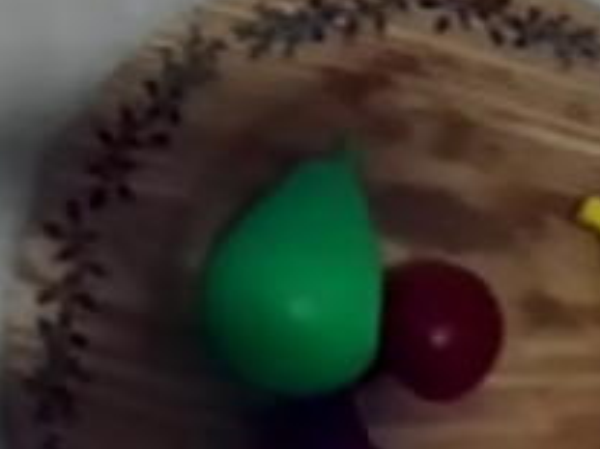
Query: Could you estimate how far pixel [494, 421] is from the camera?
A) 75.4 cm
B) 41.3 cm
Result: B)
Query: Pixel [123, 378] — depth?
A) 19.1 cm
B) 38.6 cm
Result: B)
Query: Camera distance of pixel [250, 97]?
A) 80.3 cm
B) 41.0 cm
Result: B)
